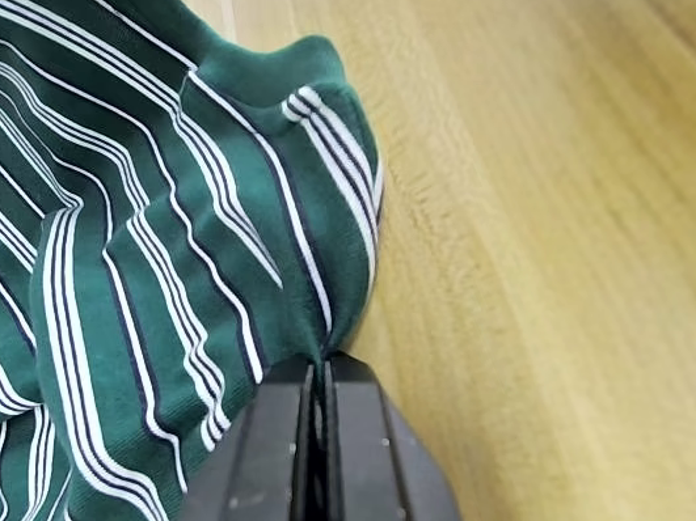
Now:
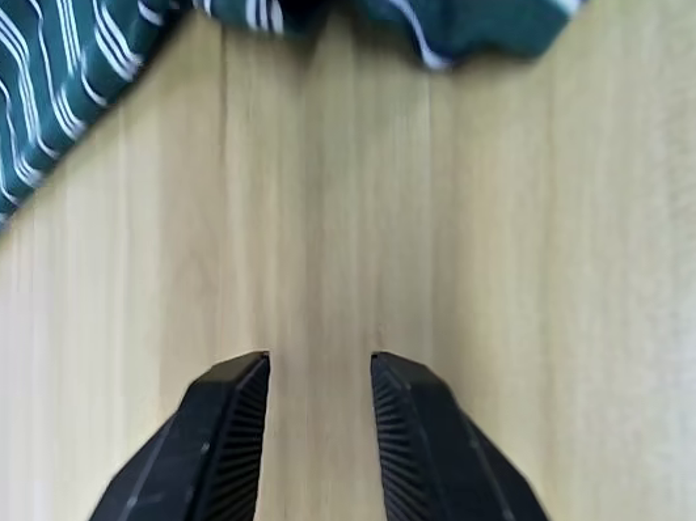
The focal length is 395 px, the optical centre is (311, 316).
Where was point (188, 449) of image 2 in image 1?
on the gripper
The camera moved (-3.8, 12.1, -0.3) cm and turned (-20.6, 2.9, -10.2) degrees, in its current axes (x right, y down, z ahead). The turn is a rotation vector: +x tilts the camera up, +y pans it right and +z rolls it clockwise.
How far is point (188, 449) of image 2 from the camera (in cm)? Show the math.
Match in image 1: it moves with the camera, so can't triangulate
Estimated depth ≈ 6.1 cm
